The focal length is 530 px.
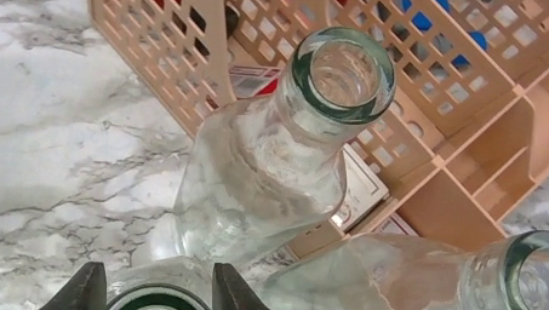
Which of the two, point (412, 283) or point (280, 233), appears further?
point (280, 233)

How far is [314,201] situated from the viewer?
0.203 metres

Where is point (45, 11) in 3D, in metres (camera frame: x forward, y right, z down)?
(0.408, -0.183, -0.116)

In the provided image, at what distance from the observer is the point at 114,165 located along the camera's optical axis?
0.382 meters

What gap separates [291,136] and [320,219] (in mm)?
64

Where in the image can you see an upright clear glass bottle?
[156,304]

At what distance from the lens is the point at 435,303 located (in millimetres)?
173

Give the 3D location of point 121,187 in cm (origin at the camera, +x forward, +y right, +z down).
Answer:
(37.8, -11.3, 2.3)

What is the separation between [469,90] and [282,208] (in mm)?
256

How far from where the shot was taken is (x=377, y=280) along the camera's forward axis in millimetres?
204

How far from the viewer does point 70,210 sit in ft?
1.189

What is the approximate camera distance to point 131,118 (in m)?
0.397

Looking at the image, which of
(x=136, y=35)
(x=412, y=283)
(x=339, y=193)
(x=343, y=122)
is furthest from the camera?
(x=136, y=35)

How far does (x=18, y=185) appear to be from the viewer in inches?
14.10

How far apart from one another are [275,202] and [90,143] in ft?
0.758

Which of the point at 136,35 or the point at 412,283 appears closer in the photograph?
the point at 412,283

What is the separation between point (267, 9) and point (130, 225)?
0.181m

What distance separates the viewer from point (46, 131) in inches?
14.84
